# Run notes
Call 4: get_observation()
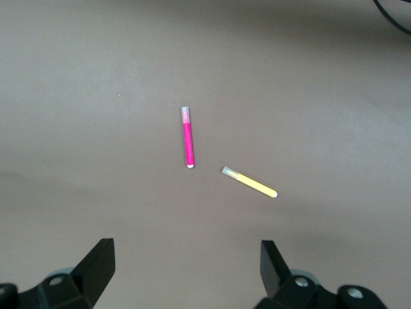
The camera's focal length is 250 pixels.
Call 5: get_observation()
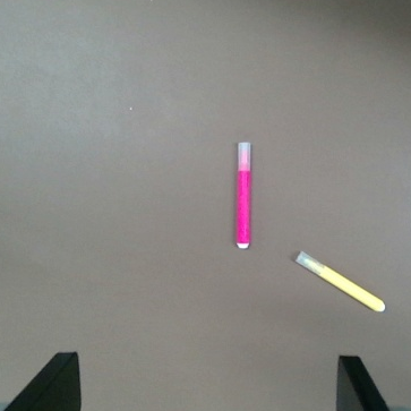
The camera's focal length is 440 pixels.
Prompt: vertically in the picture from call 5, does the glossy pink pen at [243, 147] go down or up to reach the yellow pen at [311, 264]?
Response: down

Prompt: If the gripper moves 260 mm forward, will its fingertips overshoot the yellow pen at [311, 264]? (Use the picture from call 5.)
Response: No.

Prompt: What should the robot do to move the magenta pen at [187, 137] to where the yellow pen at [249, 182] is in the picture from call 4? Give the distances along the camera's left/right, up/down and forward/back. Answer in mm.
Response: right: 136, down: 100 and forward: 8

